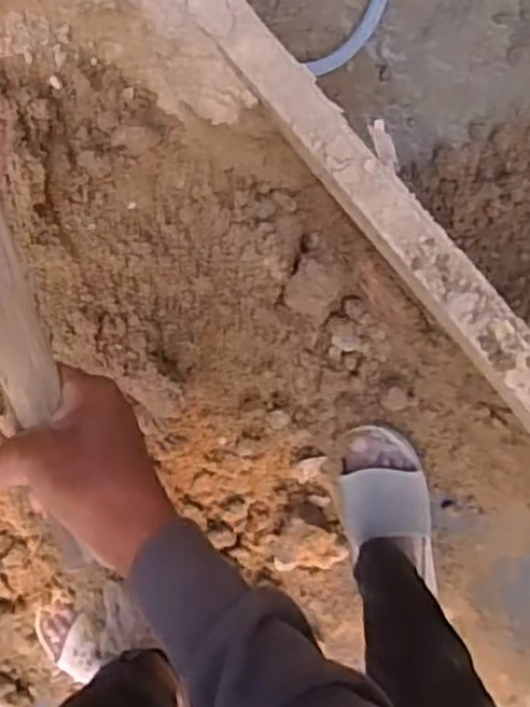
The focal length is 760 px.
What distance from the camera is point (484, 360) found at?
0.709 meters

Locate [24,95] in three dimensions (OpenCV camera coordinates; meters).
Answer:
(-0.223, -0.240, 0.661)

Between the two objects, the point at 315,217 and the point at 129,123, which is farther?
the point at 315,217

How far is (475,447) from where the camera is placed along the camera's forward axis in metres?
1.022

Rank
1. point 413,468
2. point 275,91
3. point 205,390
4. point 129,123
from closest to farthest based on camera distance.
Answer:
point 275,91 < point 129,123 < point 205,390 < point 413,468

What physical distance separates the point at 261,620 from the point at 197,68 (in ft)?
1.650

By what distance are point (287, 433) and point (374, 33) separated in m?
0.515

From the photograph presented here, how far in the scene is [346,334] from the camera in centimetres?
96.7

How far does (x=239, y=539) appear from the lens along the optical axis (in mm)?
989

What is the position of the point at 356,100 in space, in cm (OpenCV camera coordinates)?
(11.5, -32.7, 97.5)

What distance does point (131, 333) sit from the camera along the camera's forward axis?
2.572 ft

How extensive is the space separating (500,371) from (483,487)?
14.24 inches

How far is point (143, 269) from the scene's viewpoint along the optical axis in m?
0.784

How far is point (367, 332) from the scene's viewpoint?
0.988 m

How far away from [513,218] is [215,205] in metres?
0.371

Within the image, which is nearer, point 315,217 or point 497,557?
point 315,217

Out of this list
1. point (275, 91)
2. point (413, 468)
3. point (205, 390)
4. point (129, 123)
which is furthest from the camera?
point (413, 468)

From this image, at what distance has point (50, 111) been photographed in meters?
0.680

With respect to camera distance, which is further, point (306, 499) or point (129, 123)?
point (306, 499)

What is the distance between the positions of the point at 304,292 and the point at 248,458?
0.724ft

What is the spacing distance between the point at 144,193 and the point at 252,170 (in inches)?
5.34

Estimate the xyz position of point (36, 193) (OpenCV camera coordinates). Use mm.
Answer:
(-210, -146, 662)

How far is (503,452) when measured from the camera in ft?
3.165
